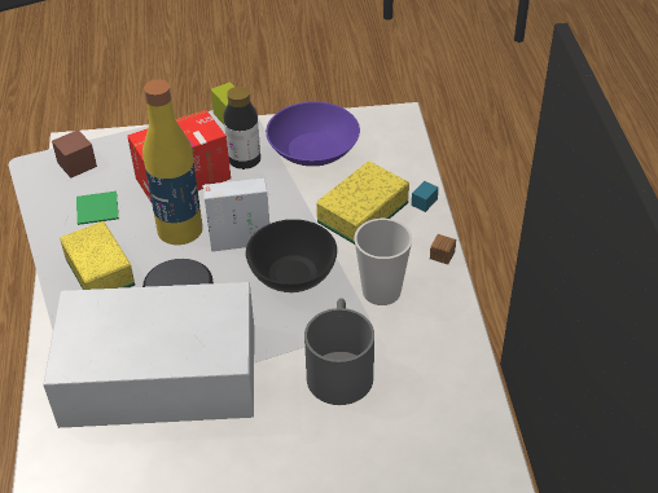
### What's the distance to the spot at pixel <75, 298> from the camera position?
approx. 119 centimeters

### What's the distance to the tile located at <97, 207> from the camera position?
approx. 141 centimeters

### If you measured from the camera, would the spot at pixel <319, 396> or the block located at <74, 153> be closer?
the spot at pixel <319, 396>

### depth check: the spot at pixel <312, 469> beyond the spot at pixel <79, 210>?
nope

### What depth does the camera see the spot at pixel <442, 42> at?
approx. 288 centimeters

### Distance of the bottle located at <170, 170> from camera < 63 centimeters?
nope

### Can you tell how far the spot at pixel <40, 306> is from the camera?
approx. 129 centimeters

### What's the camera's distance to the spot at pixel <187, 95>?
approx. 272 centimeters

